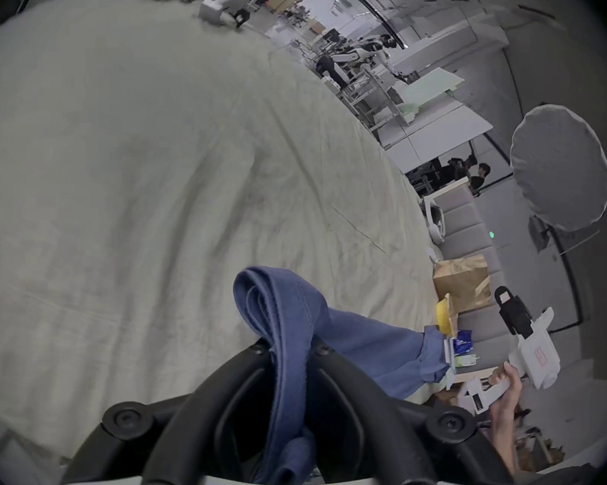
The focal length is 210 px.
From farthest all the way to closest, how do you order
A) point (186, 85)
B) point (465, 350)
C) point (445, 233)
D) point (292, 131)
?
point (445, 233), point (465, 350), point (292, 131), point (186, 85)

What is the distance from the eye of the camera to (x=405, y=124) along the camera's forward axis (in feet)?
11.139

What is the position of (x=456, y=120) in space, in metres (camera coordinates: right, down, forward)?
(2.383, -1.866, 2.427)

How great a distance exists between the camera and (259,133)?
30.7 centimetres

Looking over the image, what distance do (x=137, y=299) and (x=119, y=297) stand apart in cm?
1.5

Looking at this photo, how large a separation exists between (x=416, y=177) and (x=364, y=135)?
138.38 inches

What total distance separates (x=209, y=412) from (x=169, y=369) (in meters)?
0.115

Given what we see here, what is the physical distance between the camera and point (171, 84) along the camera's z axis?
0.205 m

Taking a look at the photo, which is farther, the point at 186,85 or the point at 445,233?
the point at 445,233

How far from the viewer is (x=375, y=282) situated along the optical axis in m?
0.408

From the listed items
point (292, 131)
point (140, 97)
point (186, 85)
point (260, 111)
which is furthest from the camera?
point (292, 131)

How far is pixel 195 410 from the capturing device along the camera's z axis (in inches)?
1.79

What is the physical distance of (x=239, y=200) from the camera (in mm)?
232

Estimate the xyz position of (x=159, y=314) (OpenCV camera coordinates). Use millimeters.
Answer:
(-109, 55, 133)

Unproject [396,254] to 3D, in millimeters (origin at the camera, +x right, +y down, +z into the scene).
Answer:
(255, 33, 559)

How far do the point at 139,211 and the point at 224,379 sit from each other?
0.508ft

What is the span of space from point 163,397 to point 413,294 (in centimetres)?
62.7

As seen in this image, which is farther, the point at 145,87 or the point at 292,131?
the point at 292,131

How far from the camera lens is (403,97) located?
132.51 inches

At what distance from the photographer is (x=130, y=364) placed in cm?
10.2

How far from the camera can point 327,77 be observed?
2691 mm

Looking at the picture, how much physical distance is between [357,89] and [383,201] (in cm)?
453.1

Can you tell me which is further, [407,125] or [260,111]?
[407,125]
